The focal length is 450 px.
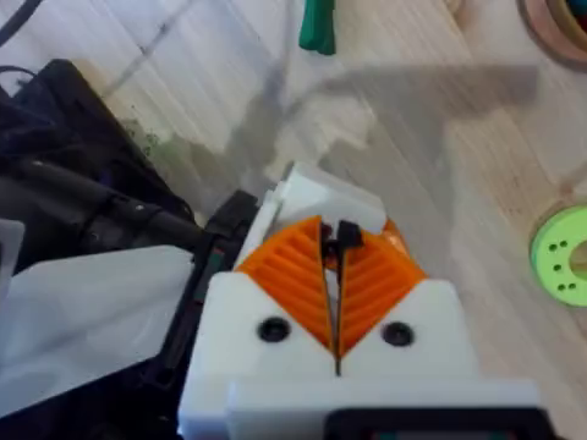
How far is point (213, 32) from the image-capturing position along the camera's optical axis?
38.1 cm

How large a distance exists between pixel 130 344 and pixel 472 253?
0.981ft

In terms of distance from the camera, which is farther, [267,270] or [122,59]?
[122,59]

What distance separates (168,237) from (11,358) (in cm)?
8.4

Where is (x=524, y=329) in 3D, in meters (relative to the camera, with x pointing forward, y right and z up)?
(0.403, 0.215, -0.102)

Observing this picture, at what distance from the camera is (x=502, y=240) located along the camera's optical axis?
0.38 metres

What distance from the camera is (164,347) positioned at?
22.8 cm

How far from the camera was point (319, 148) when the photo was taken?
1.285 feet

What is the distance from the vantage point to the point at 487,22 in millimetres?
339

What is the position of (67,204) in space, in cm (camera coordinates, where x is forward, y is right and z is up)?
(22.7, -11.0, 0.8)

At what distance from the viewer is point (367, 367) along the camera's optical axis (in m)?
0.12

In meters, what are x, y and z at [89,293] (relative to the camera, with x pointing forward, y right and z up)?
(0.181, -0.079, -0.029)

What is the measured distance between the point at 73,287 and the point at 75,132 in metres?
0.28

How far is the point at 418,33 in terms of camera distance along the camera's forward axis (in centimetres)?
35.1

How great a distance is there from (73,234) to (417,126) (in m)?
0.27

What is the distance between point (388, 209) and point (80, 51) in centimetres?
30.6

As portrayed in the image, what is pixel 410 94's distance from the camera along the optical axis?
14.38 inches

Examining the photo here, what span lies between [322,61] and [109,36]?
187mm

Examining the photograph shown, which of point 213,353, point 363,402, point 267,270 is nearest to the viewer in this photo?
point 363,402

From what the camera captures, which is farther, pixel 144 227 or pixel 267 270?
pixel 144 227

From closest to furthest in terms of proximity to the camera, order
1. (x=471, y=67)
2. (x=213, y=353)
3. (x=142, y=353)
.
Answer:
(x=213, y=353), (x=142, y=353), (x=471, y=67)

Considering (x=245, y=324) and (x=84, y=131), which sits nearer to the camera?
(x=245, y=324)

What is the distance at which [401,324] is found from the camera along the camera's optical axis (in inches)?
5.46
